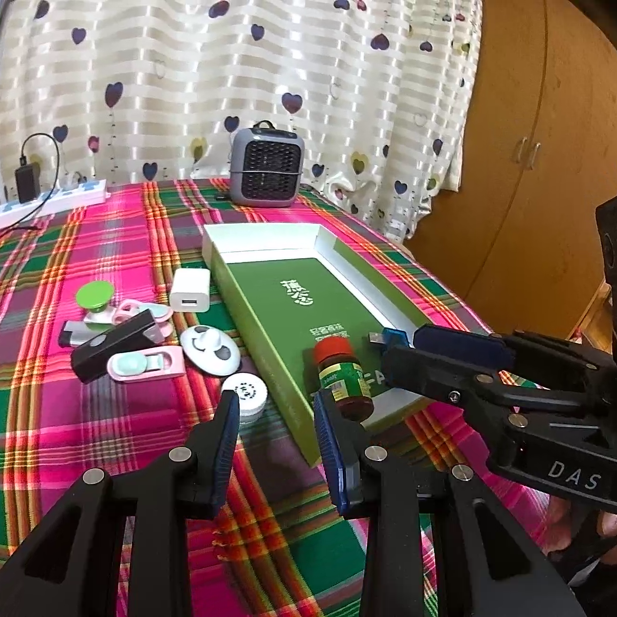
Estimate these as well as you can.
I need the grey fan heater at the black stick at pixel (x=114, y=349). Do I move it left or right in the picture? Return JSON.
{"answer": "left"}

For grasp planning: is the width of the white charger less than 5 cm? Return JSON.
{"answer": true}

Looking at the red cap at pixel (x=332, y=348), would the grey fan heater have to come closer to the camera or go farther from it to end up there? Return JSON.
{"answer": "closer"}

To place the panda knob at the blue USB stick at pixel (x=391, y=336), which direction across the image would it travel, left or right? Return JSON.
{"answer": "right"}

From the camera's view, to reach the white charger, which way must the red cap at pixel (x=332, y=348) travel horizontally? Return JSON.
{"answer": "left"}

